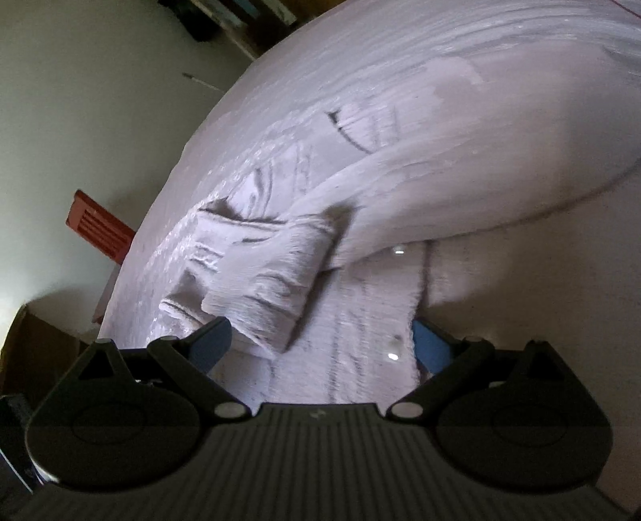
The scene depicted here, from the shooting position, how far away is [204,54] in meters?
2.348

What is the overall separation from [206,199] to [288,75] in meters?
0.395

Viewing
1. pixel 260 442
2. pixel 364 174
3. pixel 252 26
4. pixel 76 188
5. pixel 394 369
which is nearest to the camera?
pixel 260 442

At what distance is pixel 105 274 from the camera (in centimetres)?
147.8

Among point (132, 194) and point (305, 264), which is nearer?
point (305, 264)

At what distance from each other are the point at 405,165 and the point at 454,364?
0.618 feet

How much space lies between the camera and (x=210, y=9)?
1.961 metres

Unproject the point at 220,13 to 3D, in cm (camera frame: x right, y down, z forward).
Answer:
(-98.6, -232.7, 211.5)

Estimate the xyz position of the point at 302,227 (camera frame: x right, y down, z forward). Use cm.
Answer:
(-1.4, -1.8, 23.3)

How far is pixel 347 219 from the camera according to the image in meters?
0.240

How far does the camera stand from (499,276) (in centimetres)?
14.4

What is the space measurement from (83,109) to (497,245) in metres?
2.366

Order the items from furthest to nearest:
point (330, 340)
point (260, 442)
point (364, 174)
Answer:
point (364, 174) > point (330, 340) > point (260, 442)

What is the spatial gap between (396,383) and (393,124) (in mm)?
235

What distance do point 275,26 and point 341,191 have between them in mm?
3573

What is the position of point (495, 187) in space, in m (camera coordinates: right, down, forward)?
(0.114, -0.042, 0.168)

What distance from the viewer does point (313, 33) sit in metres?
0.845

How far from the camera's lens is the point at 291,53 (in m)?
0.830

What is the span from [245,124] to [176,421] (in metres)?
0.653

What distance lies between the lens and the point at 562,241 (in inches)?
4.94

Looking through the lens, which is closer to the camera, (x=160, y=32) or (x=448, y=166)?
(x=448, y=166)

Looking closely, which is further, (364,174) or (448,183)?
(364,174)

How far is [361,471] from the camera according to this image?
39 mm
